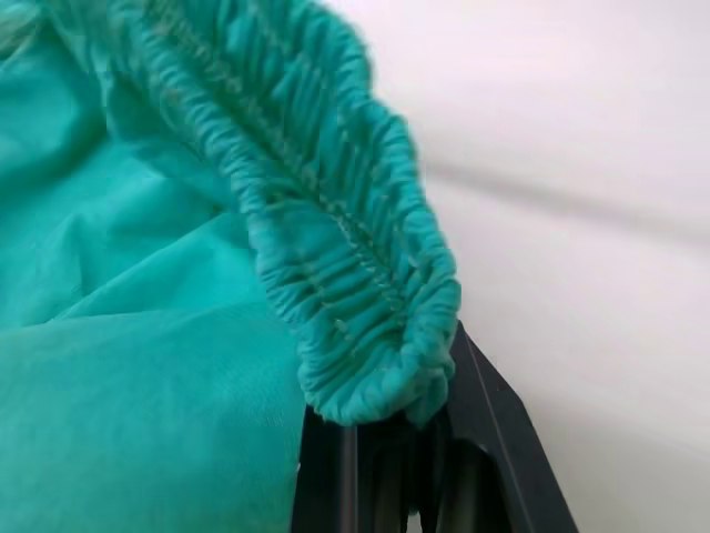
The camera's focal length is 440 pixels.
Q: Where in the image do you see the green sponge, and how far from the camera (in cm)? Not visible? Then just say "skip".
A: skip
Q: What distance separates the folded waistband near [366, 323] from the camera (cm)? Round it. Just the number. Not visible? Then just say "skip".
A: 6
